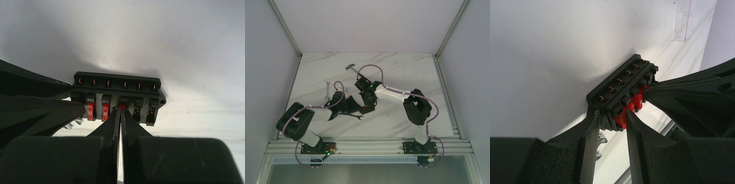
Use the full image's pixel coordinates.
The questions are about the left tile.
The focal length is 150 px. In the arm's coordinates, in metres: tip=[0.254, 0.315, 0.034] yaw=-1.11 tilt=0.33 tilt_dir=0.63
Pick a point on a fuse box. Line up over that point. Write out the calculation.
Fuse box: pixel (117, 90)
Spot straight below the gripper: (118, 105)
Offset right in the image ≈ -0.002 m
Offset up in the image ≈ 0.016 m
Image right, in the arm's axes = (cos(yaw), sin(yaw)) = (cos(-1.11), sin(-1.11)) = (0.445, -0.896)
Image up, in the arm's axes = (-sin(yaw), cos(yaw)) = (0.896, 0.445)
Move = offset right × image right + offset up × image up = -0.002 × (0.445, -0.896) + 0.016 × (0.896, 0.445) = (0.013, 0.009) m
Target = tip + move = (0.254, 0.315) + (0.013, 0.009) = (0.267, 0.324) m
Length of the move = √(0.013² + 0.009²) = 0.016 m
Already lined up (within 0.02 m)? 0.016 < 0.02, so yes
